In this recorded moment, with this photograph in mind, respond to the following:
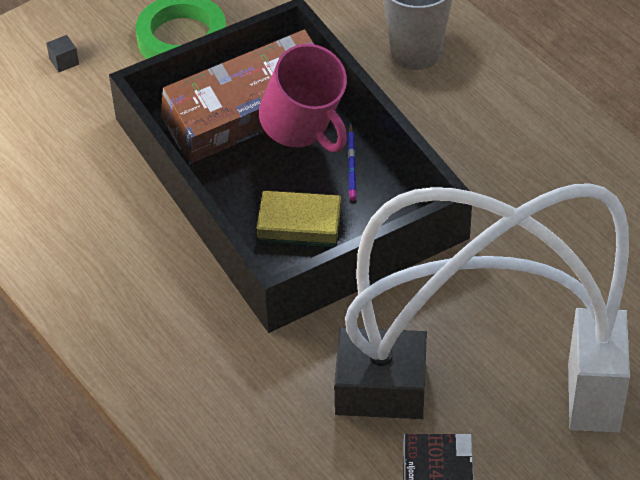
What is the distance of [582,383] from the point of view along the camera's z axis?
1736mm

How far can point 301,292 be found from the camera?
187.3 cm

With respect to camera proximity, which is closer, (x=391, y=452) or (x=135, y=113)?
(x=391, y=452)

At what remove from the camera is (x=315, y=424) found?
5.949ft

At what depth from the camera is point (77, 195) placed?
2030 millimetres

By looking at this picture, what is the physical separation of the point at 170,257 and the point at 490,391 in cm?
39.6

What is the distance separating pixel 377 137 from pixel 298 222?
17.3 cm

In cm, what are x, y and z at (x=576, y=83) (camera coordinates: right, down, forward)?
(49.6, -30.3, 338.3)

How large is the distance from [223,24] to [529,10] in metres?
1.461

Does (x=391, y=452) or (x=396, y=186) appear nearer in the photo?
(x=391, y=452)

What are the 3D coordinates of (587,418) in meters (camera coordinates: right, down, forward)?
(0.272, 0.182, 1.781)

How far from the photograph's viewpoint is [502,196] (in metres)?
2.013

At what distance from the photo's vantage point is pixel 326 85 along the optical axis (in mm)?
2003

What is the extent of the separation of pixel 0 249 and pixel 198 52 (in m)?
0.337

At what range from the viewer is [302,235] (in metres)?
1.955

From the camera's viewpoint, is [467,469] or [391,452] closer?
[467,469]

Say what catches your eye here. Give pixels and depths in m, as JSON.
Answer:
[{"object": "mug", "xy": [307, 86], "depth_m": 2.032}, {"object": "cube", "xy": [62, 53], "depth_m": 2.146}]

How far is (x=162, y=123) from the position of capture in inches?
82.64
